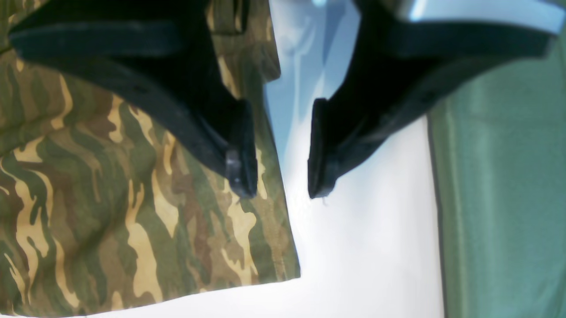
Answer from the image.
Distance of the spot at column 453, row 171 from the lens? Report lengths in mm.
185 mm.
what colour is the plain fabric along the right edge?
Muted green
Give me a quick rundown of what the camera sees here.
A black two-fingered gripper reaches in from the top, with its fingertips slightly apart over a white surface. Patterned cloth lies on the left, and a strip of plain fabric runs down the right side.
Looking at this photo, what's the depth of the spot located at column 111, row 199? Report lengths in mm.
206 mm.
the spot at column 330, row 270 further than 400 mm from cam
No.
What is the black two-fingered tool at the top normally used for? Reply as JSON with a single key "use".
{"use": "grasping and holding objects"}
